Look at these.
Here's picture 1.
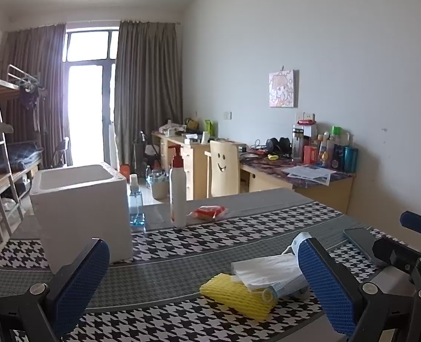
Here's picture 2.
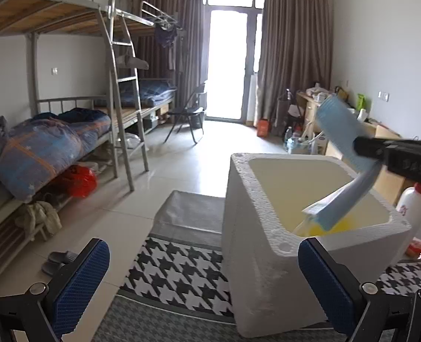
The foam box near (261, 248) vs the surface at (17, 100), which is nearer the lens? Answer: Looks like the foam box near (261, 248).
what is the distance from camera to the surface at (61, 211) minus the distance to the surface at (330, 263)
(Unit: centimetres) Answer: The surface at (61, 211) is farther by 137.5 cm.
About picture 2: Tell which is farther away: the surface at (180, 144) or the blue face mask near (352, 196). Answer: The surface at (180, 144) is further away.
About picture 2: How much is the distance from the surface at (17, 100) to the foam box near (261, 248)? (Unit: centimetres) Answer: Roughly 242.2 cm in a straight line.
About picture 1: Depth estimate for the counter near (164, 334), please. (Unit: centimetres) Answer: That's 23.9 cm.
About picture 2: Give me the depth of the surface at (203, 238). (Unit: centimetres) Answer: Depth: 37.7 cm.
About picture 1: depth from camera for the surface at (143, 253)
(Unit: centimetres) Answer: The surface at (143, 253) sits about 42.8 cm away.
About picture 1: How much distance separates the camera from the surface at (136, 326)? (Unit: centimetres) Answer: Somewhere near 24.6 cm.
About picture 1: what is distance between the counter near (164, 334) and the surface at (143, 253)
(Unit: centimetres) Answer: My estimate is 21.0 cm.
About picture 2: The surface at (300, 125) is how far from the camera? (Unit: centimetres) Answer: 292.6 cm from the camera.
